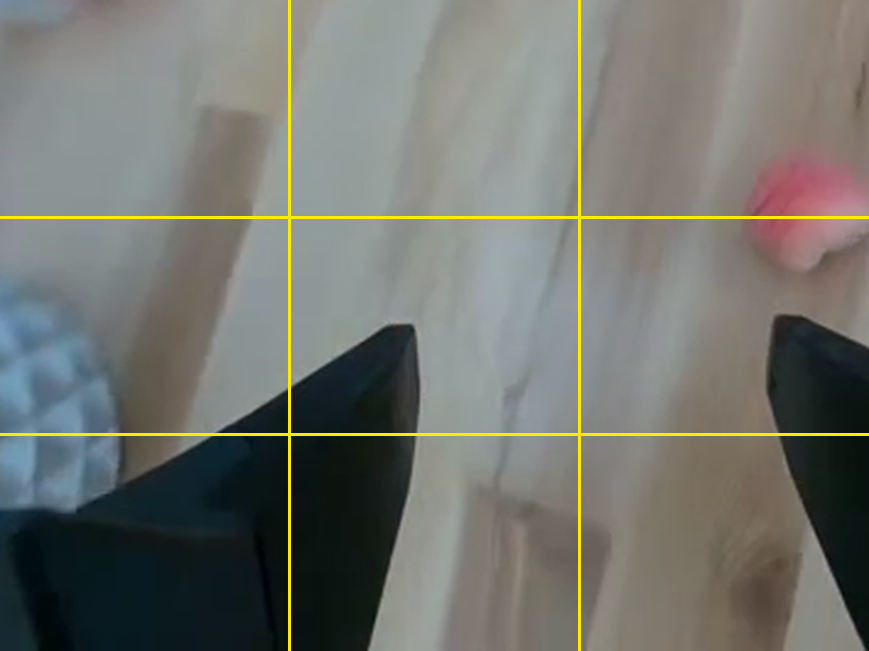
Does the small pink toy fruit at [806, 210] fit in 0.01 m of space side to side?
no

